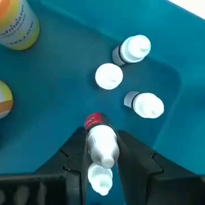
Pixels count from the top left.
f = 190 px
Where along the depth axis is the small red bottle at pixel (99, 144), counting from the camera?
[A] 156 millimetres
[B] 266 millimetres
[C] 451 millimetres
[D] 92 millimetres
D
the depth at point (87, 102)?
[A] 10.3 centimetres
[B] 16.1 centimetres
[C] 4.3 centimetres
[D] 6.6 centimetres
B
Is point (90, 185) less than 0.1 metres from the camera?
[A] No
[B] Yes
A
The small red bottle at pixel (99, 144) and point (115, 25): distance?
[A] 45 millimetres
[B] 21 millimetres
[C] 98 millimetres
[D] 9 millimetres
C
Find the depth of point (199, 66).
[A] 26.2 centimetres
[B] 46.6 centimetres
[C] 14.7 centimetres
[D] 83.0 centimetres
C
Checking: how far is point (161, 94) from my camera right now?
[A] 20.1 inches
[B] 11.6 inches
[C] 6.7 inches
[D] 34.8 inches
C
